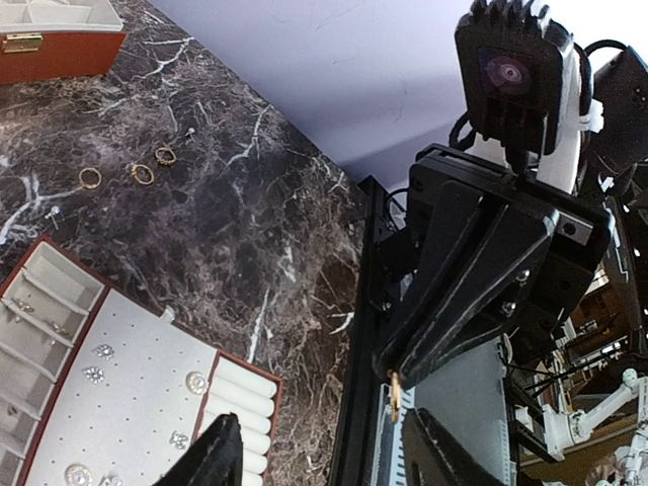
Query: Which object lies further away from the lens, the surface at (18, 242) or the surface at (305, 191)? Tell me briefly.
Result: The surface at (305, 191), I'd say.
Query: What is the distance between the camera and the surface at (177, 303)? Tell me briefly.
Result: Close to 25.8 centimetres.
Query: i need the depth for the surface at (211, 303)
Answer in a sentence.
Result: Its depth is about 28.1 centimetres.
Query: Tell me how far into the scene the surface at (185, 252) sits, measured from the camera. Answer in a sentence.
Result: The camera is 28.7 centimetres from the surface at (185, 252).
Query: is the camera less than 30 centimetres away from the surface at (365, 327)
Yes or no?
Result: no
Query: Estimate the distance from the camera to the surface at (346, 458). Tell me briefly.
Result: 29.3 centimetres from the camera.
